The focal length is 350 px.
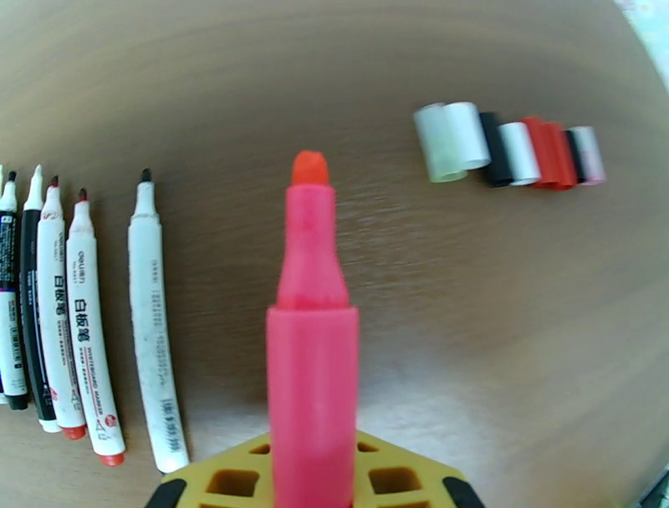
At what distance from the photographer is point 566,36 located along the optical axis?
0.18 m

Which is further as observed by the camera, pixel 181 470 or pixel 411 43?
pixel 411 43

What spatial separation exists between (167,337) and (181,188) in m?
0.07

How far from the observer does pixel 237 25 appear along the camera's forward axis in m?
0.16

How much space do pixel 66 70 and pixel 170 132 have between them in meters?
0.11

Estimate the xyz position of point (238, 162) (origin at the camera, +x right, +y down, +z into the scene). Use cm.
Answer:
(-3.6, -4.6, 15.1)

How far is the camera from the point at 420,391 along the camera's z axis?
0.15 metres

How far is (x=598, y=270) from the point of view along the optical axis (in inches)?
6.37

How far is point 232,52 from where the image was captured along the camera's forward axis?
157mm

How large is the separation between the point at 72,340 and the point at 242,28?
0.18m

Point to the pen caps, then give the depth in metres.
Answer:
(510,150), 0.150 metres

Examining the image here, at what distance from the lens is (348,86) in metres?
0.16

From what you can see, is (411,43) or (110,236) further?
(411,43)

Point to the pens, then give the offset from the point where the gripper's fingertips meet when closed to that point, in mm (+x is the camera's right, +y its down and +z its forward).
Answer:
[84, 326], offset (-103, -22, 33)

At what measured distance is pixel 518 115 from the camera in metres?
0.17

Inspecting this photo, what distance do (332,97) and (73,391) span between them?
188mm

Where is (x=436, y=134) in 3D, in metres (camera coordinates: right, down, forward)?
(0.056, -0.061, 0.150)

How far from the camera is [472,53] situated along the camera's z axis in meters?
0.17

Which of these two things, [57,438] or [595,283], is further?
[595,283]
